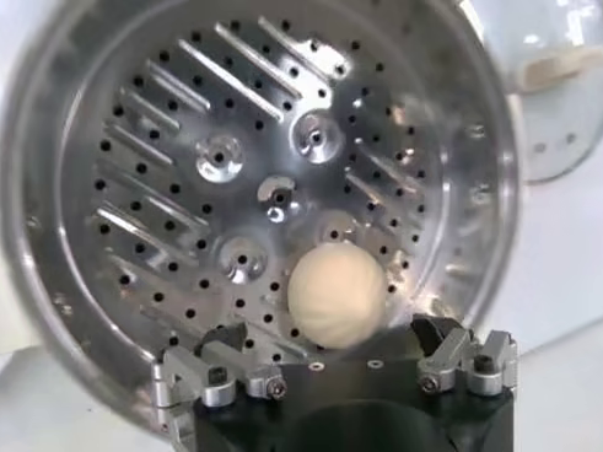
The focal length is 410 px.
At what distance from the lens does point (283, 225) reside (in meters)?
0.30

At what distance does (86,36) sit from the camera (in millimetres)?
218

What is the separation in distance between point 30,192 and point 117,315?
102 millimetres

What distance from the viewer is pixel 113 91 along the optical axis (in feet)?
0.84

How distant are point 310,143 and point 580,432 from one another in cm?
41.2

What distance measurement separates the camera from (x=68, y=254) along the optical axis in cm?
25.4

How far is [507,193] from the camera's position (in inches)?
10.57

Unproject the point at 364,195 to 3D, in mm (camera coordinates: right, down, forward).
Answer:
(49, -23, 314)

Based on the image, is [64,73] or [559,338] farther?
[559,338]

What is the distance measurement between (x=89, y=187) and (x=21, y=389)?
0.875 feet

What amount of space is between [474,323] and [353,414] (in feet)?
0.51

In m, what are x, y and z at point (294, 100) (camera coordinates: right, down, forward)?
(-0.005, -0.089, 0.290)

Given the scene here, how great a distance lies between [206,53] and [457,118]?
184 millimetres

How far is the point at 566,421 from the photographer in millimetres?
425

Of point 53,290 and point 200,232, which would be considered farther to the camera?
point 200,232

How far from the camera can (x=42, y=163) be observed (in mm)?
222

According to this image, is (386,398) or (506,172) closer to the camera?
(386,398)

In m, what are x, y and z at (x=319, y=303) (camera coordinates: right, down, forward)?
(0.012, 0.051, 0.262)

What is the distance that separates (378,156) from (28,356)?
37.9 cm

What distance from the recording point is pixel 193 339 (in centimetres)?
28.5

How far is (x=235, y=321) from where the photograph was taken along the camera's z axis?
0.961 ft

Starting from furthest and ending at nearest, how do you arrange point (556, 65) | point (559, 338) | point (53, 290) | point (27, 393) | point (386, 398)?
point (559, 338), point (556, 65), point (27, 393), point (53, 290), point (386, 398)

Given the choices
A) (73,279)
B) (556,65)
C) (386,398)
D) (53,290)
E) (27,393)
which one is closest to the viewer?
(386,398)
